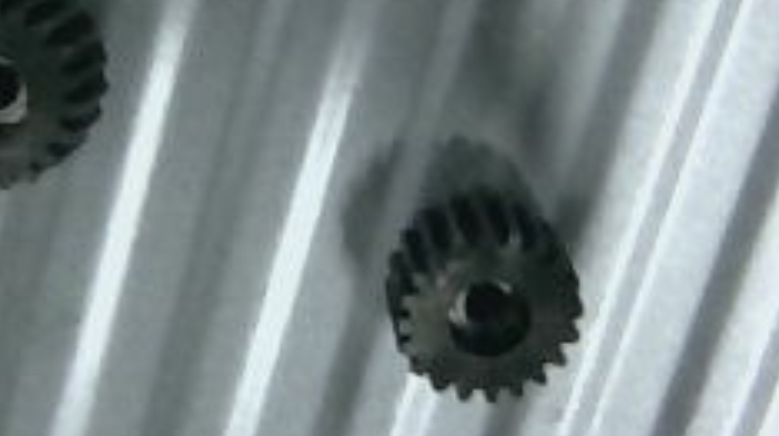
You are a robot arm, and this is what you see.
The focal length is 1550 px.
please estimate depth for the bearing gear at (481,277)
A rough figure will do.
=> 17 centimetres.
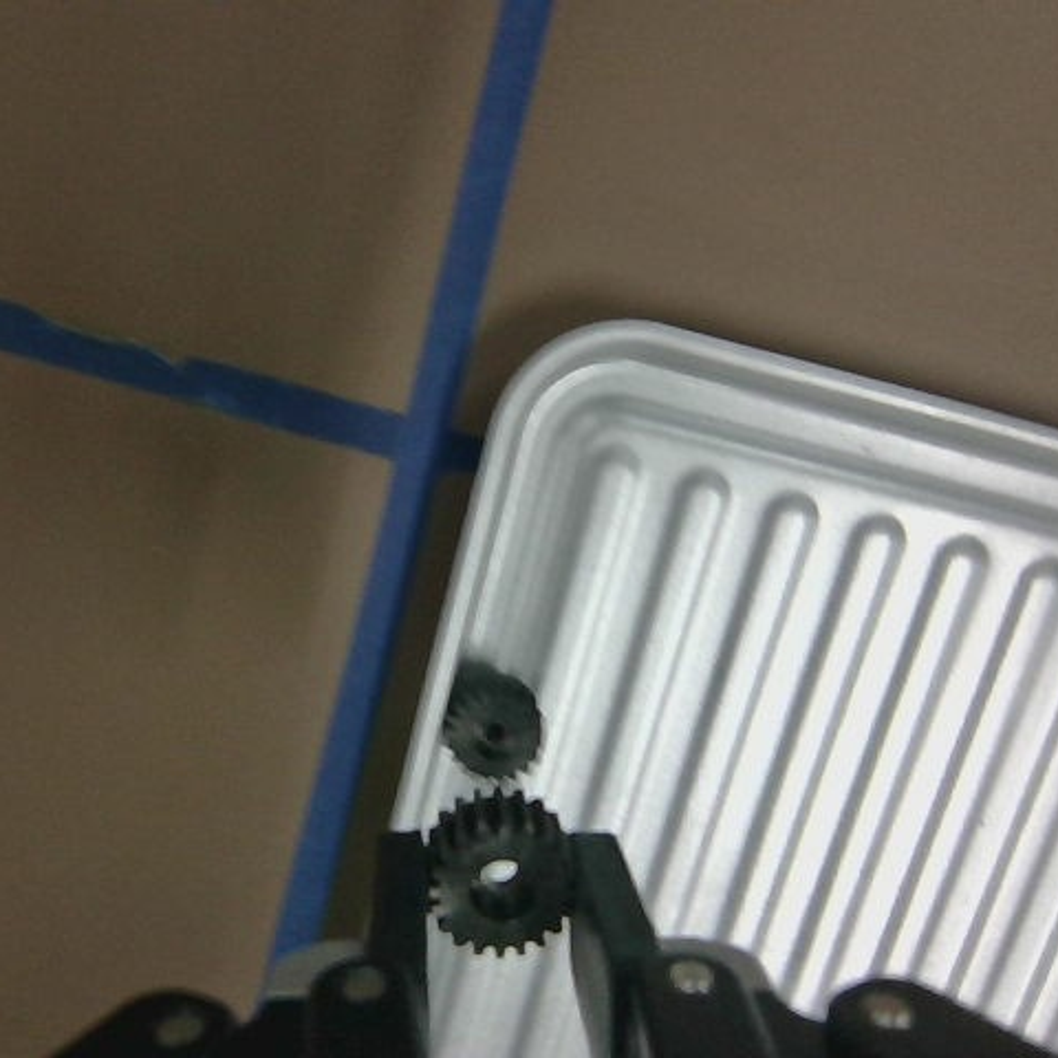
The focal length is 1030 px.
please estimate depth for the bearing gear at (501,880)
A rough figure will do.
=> 14 centimetres.
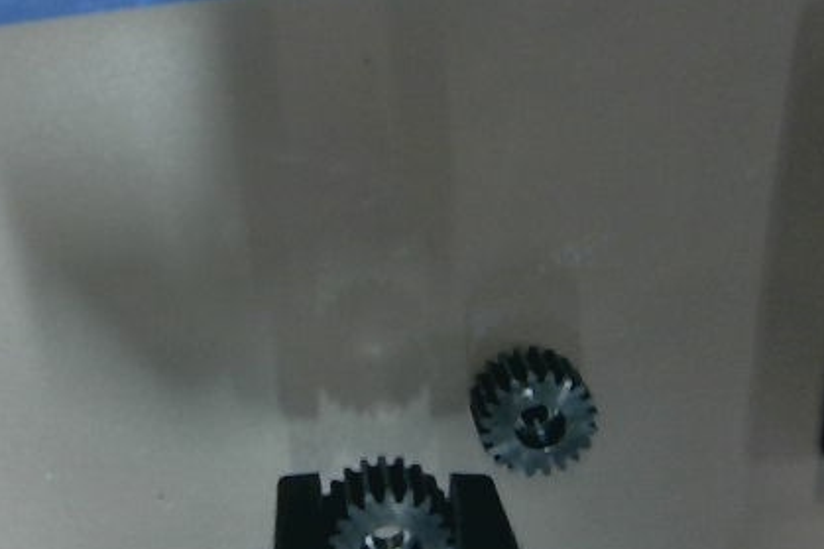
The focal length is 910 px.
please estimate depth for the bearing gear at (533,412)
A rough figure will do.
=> 17 centimetres.
